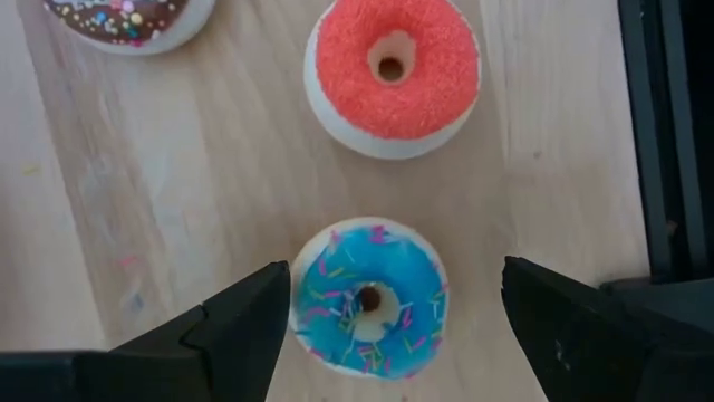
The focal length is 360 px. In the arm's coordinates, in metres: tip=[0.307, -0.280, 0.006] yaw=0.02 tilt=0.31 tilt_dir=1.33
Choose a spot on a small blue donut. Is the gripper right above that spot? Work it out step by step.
Small blue donut: pixel (368, 300)
Spot straight below the gripper: (393, 268)
Gap right in the picture ≈ -0.008 m
Gap up in the picture ≈ -0.010 m
Picture right, in the arm's axes = (cos(yaw), sin(yaw)) = (cos(0.02), sin(0.02)) = (1.000, 0.020)
Picture up, in the arm's axes = (-sin(yaw), cos(yaw)) = (-0.020, 1.000)
Move = gap right × picture right + gap up × picture up = -0.008 × (1.000, 0.020) + (-0.010) × (-0.020, 1.000) = (-0.008, -0.010) m
Goal = tip + move = (0.307, -0.280) + (-0.008, -0.010) = (0.299, -0.290) m
Length of the move = √((-0.008)² + (-0.010)²) = 0.013 m
Lined up (within 0.02 m)? 0.013 < 0.02, so yes
